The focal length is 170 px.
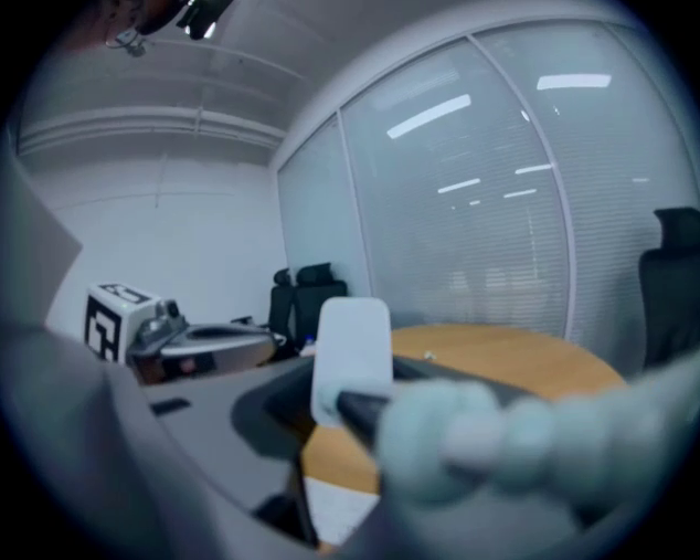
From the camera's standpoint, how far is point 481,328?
2.032 feet

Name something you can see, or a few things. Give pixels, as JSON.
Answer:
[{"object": "charger", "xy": [350, 341]}]

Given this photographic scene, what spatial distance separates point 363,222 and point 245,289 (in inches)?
58.58

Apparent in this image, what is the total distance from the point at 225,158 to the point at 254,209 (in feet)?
2.579

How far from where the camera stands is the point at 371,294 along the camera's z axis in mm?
1084

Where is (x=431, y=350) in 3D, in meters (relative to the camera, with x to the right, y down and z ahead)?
(0.305, 0.270, 0.565)

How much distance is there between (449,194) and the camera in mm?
659

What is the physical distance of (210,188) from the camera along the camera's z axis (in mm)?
1387

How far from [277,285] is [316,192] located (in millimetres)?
1083

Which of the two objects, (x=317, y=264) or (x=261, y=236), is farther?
(x=261, y=236)

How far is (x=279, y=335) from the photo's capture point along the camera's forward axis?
1.550m

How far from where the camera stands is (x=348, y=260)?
1.191 meters

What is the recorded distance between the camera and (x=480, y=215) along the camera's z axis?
58.9 centimetres

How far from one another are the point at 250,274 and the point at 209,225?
700mm

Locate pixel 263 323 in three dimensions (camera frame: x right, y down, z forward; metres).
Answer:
(-1.016, 0.510, 1.800)

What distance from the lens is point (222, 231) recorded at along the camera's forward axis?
151.1 cm

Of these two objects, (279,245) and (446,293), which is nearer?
(446,293)

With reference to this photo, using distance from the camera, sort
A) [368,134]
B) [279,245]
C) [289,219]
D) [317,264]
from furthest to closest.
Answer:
1. [279,245]
2. [289,219]
3. [317,264]
4. [368,134]
